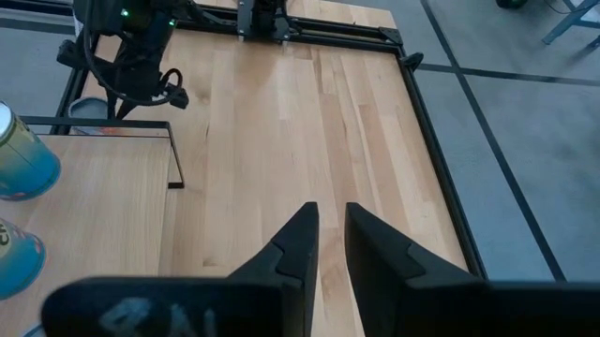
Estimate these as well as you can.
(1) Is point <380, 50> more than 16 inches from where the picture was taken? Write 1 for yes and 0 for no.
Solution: 1
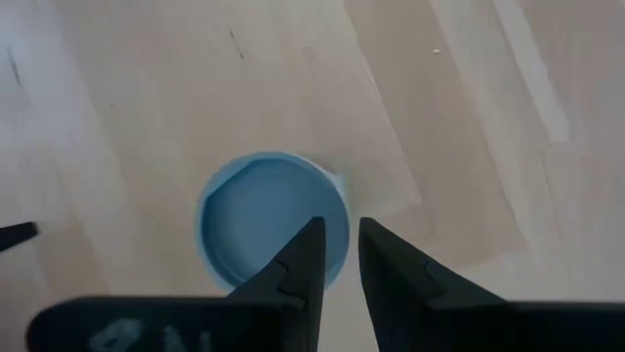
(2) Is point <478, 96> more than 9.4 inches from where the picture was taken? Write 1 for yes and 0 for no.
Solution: 0
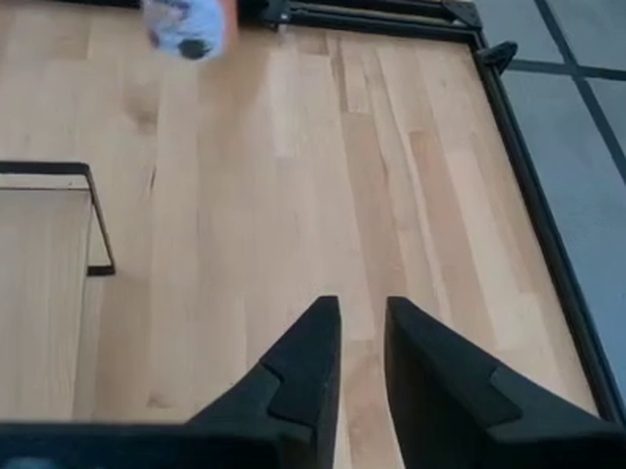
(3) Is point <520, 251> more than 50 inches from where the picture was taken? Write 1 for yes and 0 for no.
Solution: 0
